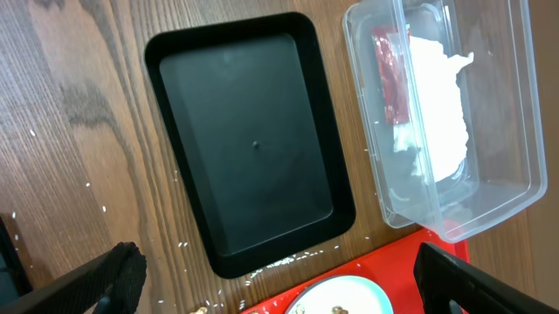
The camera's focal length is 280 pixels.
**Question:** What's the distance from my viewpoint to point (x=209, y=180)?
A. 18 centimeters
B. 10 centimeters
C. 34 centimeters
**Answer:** C.

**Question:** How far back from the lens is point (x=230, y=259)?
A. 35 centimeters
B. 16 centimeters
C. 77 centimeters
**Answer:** A.

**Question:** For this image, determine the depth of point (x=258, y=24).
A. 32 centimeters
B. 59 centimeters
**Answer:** A.

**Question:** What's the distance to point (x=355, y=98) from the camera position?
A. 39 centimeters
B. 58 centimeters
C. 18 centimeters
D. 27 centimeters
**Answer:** A.

